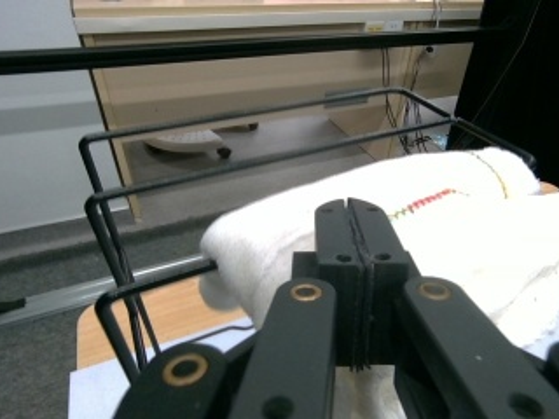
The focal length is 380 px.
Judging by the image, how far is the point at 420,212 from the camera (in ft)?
0.375

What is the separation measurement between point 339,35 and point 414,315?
110.7 cm

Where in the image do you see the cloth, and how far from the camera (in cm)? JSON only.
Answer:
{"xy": [460, 236], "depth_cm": 10.5}

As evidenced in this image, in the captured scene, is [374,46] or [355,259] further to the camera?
[374,46]

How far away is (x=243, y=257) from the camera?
0.355 feet

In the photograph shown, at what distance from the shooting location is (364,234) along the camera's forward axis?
87 mm

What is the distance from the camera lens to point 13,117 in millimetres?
1123

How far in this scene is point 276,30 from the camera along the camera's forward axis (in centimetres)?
124.4

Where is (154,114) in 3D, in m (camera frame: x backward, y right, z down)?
(-1.302, -0.415, -0.319)

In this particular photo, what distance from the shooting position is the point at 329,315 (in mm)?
63

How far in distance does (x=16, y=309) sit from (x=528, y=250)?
4.439 feet

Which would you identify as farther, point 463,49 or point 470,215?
point 463,49

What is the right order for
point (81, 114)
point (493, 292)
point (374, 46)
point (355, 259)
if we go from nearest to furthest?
point (355, 259) → point (493, 292) → point (374, 46) → point (81, 114)

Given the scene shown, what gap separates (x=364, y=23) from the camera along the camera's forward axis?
4.428 ft

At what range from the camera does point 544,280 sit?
115 mm

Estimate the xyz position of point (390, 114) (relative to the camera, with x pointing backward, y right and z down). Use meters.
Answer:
(-1.639, 0.491, -0.419)

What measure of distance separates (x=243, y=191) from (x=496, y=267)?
1559 mm

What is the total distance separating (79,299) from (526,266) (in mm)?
1286

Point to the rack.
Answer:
(100,227)
